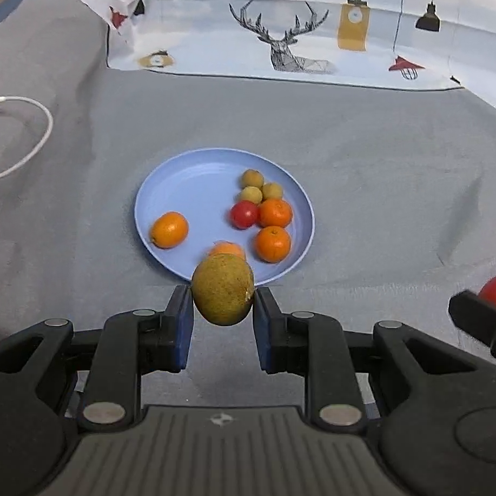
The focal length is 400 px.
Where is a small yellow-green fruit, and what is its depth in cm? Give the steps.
Position in the image: (223, 289)
Edge pixels: (222, 253), (222, 325)
Apparent span = 325 − 253 = 72 px
True span ≈ 2.6 cm
Depth = focal length × true span ÷ apparent span = 400 × 2.6 ÷ 72 = 14.4 cm
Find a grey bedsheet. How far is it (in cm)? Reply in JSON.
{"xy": [399, 184], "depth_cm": 51.3}
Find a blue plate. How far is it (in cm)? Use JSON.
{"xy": [177, 173], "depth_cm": 47.5}
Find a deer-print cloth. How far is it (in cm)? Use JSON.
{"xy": [291, 32], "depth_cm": 72.9}
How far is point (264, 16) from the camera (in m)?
0.710
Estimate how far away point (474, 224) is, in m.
0.460
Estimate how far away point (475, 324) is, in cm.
13.6
